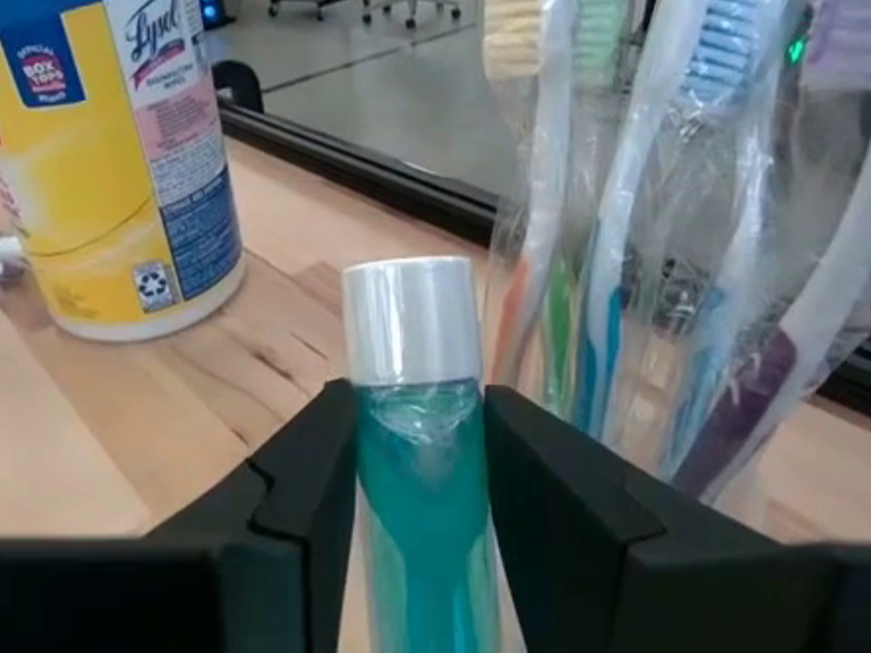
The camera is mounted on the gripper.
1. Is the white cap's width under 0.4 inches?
No.
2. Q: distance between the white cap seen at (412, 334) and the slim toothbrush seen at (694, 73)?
2.7 inches.
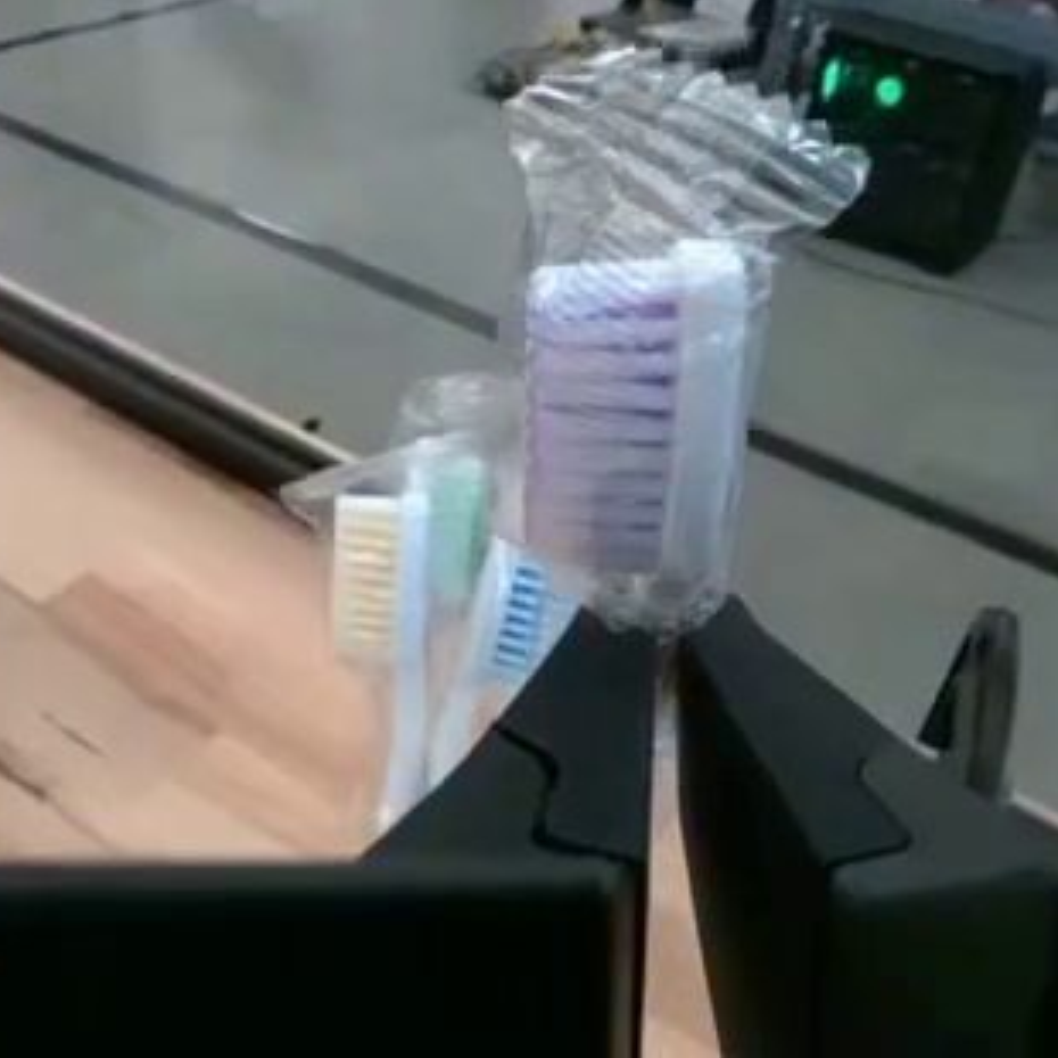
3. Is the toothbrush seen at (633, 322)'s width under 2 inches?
Yes.
